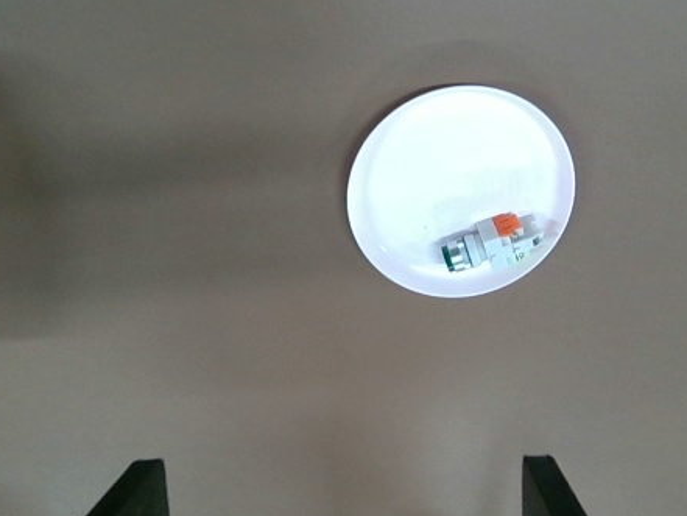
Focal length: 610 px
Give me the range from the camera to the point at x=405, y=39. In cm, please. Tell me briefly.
44.0 centimetres or so.

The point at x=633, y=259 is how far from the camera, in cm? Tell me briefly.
Looks like 52.4 centimetres.

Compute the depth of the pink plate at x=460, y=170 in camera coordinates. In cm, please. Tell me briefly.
It's 48.3 centimetres away.

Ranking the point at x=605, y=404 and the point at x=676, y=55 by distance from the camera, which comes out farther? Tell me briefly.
The point at x=605, y=404 is farther.

